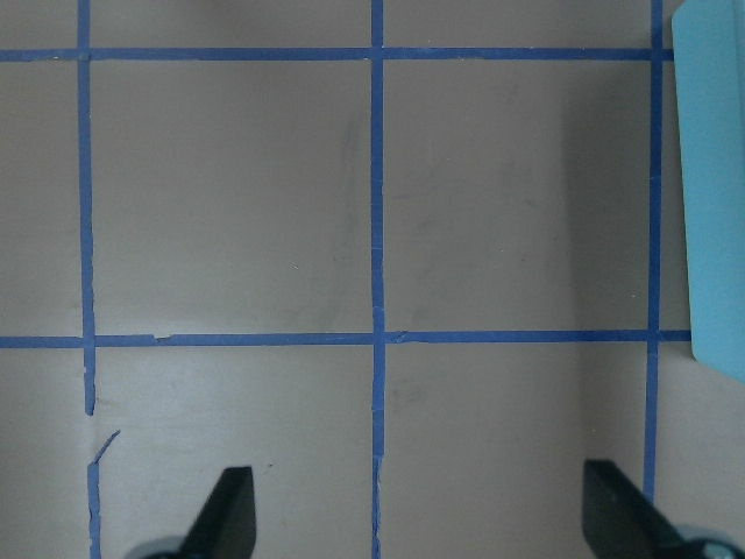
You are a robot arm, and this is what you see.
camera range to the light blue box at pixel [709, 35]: 404 millimetres
